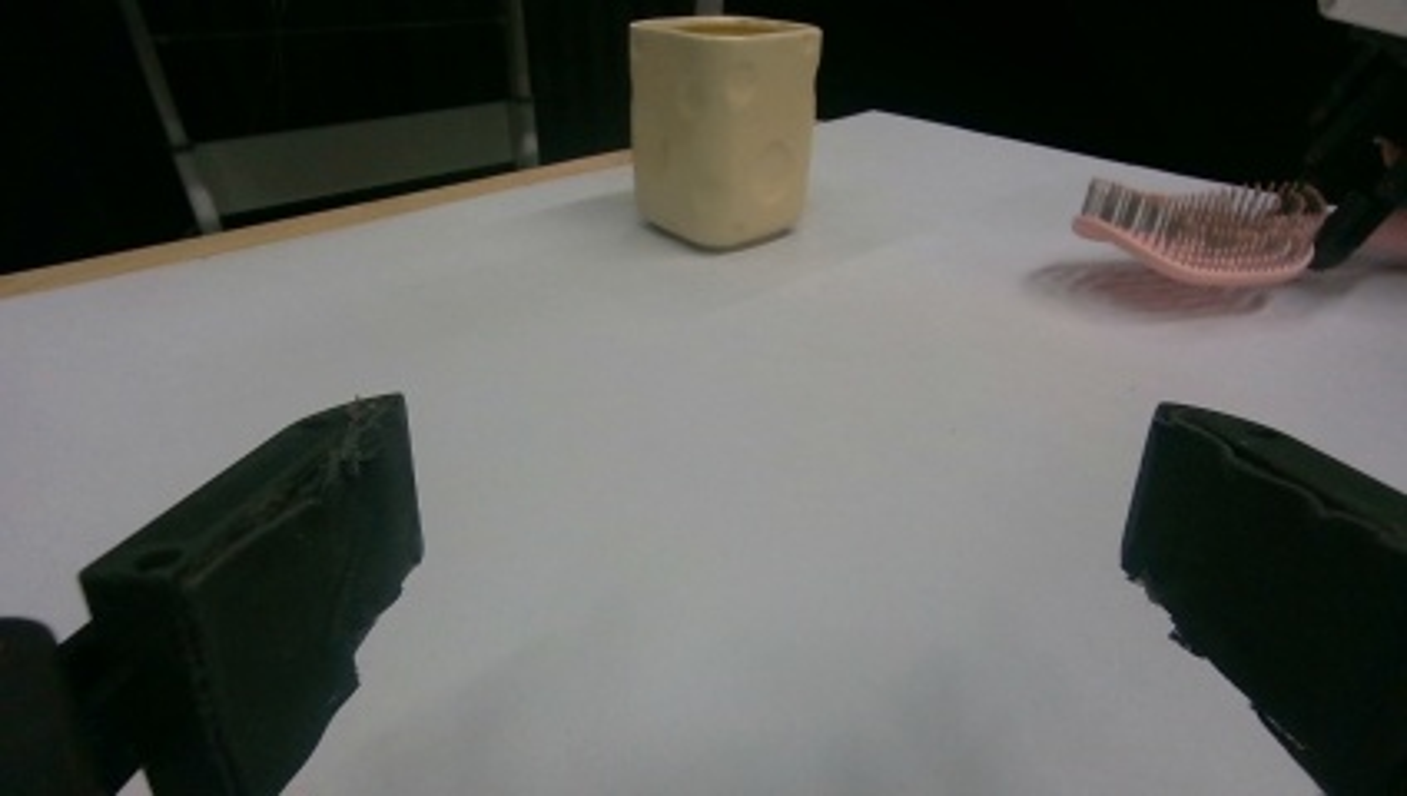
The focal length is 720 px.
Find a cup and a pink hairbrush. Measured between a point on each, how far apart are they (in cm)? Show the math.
Cup: pixel (721, 67), depth ≈ 34.5 cm
Pink hairbrush: pixel (1219, 240), depth ≈ 35.7 cm
Offset in the image plane ≈ 26.2 cm
Depth offset = 35.7 - 34.5 = 1.2 cm
Distance = √(offset in the image plane² + depth offset²) = √(26.2² + 1.2²) = 26.2 cm
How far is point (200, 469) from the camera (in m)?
0.234
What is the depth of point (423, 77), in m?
1.728
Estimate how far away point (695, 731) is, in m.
0.163
